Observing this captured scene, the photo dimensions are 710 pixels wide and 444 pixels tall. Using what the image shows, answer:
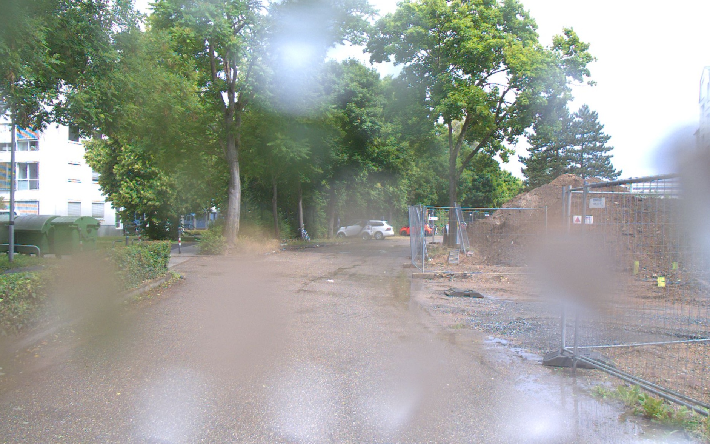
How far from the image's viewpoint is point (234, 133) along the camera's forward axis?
2401cm

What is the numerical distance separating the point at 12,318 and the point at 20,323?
17 cm

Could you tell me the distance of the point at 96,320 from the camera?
9215 millimetres

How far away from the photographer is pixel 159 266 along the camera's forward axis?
1418 cm

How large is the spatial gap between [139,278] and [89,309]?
293 cm

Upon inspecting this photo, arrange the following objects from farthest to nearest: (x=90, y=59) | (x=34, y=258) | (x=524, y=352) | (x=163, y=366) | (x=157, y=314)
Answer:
(x=34, y=258) → (x=157, y=314) → (x=90, y=59) → (x=524, y=352) → (x=163, y=366)

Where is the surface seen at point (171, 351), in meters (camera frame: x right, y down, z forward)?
(-2.24, 1.50, 7.44)

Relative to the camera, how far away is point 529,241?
78.1 feet

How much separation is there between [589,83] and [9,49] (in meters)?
21.4

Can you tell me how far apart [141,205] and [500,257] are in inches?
935

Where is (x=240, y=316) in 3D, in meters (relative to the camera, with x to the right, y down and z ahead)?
(-1.93, 1.53, 10.31)

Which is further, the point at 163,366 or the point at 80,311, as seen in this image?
the point at 80,311

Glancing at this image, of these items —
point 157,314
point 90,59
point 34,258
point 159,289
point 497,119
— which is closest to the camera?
point 90,59

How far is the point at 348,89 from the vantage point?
34783 millimetres

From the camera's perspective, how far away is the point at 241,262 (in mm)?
22779

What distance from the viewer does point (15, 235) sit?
66.7 feet

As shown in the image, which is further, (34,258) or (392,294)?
(34,258)

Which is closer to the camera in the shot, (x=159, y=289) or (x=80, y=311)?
(x=80, y=311)

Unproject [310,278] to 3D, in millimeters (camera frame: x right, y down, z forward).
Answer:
(-1290, 1546, 17599)

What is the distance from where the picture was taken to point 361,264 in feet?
75.5

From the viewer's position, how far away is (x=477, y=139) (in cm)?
2730

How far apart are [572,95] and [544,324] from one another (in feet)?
50.5

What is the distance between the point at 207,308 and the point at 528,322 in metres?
5.78
